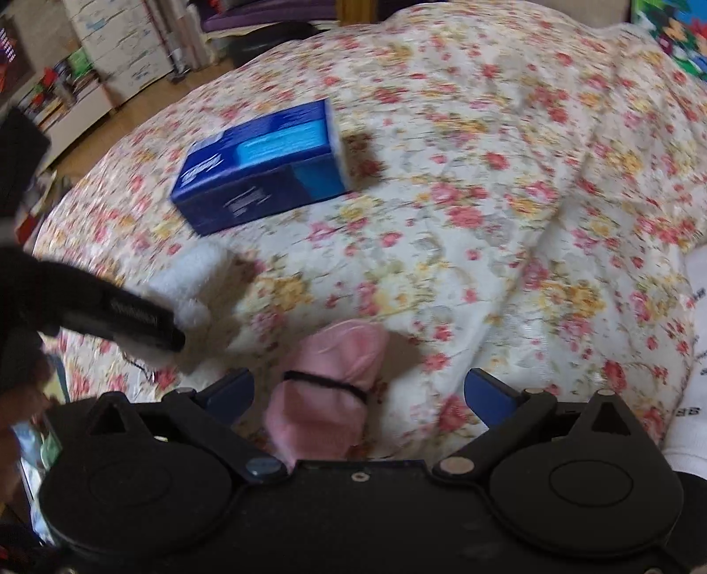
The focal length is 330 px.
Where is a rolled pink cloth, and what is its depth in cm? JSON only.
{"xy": [327, 398], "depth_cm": 16.0}
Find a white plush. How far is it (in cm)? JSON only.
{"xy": [190, 274], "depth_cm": 21.1}
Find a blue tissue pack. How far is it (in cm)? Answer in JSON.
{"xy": [261, 168], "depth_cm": 23.8}
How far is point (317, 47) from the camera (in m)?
0.487
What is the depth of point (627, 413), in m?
0.064
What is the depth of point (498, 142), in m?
0.285
